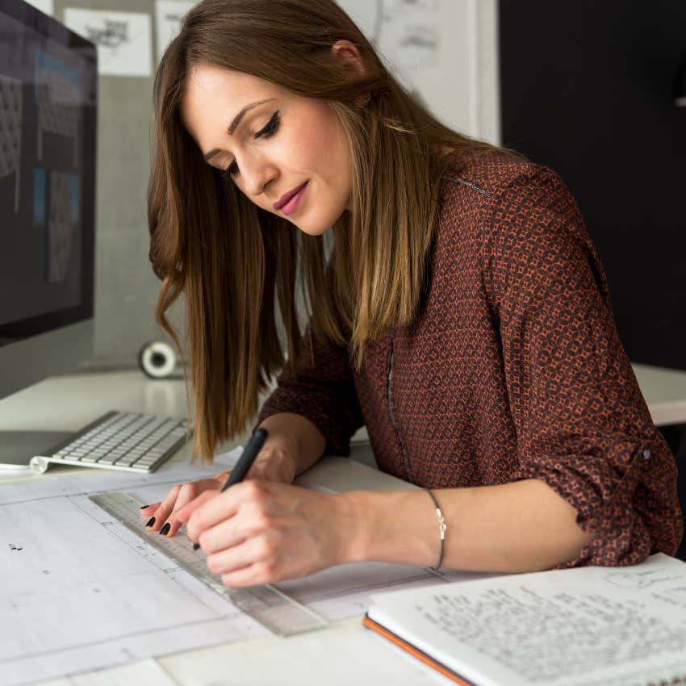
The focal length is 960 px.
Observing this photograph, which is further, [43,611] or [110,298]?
[110,298]

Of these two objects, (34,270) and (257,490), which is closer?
(257,490)

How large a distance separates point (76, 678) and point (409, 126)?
75 centimetres

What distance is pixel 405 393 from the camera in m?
1.21

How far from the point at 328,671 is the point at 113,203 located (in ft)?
5.51

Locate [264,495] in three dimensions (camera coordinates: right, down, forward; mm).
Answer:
(-63, 123, 772)

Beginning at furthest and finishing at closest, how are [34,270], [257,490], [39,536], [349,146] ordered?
[34,270] > [349,146] > [39,536] > [257,490]

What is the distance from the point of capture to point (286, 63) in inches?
42.1

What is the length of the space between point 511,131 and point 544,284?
164 cm

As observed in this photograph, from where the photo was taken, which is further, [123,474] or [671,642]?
[123,474]

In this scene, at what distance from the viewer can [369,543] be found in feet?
2.64

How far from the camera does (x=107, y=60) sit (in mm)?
2109

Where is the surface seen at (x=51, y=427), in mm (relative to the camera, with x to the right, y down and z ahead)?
(-463, 134, 1519)

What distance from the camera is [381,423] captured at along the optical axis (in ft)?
4.23

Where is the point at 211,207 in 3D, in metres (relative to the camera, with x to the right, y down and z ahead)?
(-0.18, -0.19, 1.33)

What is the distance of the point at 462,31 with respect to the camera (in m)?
2.39

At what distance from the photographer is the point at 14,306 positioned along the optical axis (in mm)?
1389

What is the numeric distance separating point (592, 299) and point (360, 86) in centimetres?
39

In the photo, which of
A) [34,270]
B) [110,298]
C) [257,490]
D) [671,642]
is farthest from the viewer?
[110,298]

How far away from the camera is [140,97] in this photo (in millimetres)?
2141

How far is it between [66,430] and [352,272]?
0.53 metres

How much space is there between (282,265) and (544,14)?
1414 millimetres

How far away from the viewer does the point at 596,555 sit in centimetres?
82
